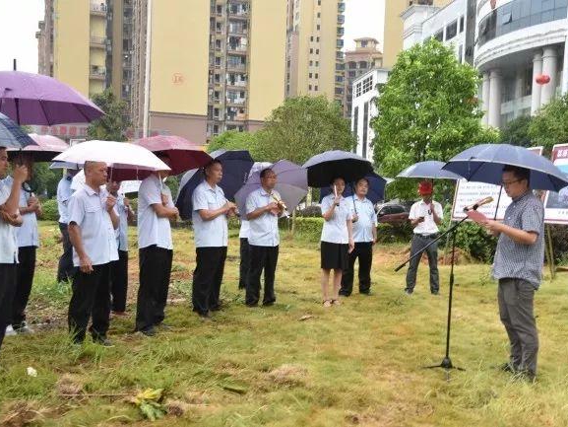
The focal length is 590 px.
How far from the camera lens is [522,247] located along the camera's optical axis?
4.56 meters

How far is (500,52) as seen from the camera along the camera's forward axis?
36922 millimetres

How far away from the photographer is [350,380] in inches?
177

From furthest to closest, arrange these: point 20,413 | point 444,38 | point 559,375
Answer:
point 444,38 → point 559,375 → point 20,413

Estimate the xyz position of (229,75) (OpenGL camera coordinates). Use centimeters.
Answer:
(-581, 1481, -6349)

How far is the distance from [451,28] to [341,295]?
46.4 m

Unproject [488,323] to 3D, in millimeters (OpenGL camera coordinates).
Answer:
(2328, -1253, -6663)

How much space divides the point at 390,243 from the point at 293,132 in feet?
30.3

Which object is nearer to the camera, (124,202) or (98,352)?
(98,352)

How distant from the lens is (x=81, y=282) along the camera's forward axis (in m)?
4.92

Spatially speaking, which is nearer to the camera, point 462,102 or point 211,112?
point 462,102

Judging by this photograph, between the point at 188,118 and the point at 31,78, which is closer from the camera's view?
the point at 31,78

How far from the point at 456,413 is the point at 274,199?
3753 millimetres

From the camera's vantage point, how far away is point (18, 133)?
3.81 metres

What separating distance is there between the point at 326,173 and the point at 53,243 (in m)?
10.9

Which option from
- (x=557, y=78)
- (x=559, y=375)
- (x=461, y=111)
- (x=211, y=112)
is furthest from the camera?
(x=211, y=112)

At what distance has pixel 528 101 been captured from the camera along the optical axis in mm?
39250

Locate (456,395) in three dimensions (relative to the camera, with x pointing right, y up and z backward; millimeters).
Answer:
(1255, -1327, -4275)

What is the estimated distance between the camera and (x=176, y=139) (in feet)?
19.5

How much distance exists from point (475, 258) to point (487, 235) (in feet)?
1.84

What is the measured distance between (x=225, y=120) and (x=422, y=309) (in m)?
58.0

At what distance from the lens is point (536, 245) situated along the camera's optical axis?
4.52 metres

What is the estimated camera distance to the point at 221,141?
4068 cm
